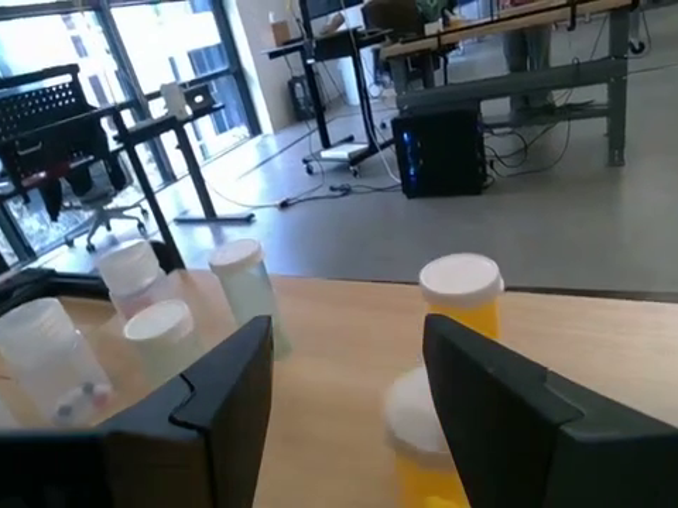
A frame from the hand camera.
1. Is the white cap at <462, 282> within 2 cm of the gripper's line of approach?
No.
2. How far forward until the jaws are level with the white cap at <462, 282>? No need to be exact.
Approximately 4 cm.
